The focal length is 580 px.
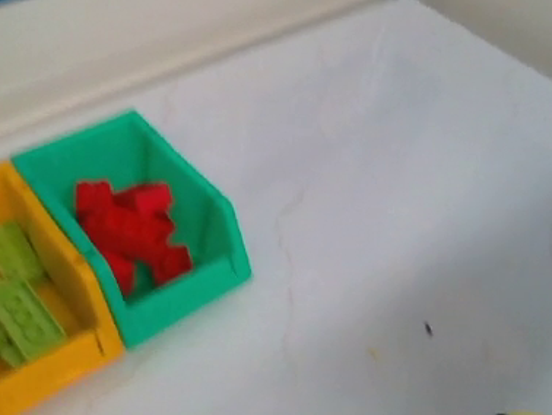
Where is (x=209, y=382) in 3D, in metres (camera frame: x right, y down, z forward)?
(-0.051, 0.133, 0.431)

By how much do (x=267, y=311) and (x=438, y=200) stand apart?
23.2 cm

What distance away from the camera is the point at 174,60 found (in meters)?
0.70

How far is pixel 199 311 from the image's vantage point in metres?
0.47

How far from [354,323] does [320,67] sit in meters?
0.37

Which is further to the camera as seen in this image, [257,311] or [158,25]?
[158,25]

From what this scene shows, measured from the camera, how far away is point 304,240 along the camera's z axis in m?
0.54

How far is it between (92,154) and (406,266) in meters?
0.30

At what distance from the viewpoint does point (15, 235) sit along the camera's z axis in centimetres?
45.8

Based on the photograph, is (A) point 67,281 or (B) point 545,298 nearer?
(A) point 67,281

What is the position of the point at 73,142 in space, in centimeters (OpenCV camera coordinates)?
(-17.1, -5.5, 47.1)

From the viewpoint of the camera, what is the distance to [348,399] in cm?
44.2

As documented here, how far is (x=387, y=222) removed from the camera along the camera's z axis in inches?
22.67

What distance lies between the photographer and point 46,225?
0.41 meters

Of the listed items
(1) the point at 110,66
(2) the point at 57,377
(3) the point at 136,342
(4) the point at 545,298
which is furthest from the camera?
(1) the point at 110,66

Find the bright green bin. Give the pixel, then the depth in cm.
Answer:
[216, 263], 45.1 cm

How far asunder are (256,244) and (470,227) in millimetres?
217

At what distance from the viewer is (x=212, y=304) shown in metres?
0.48
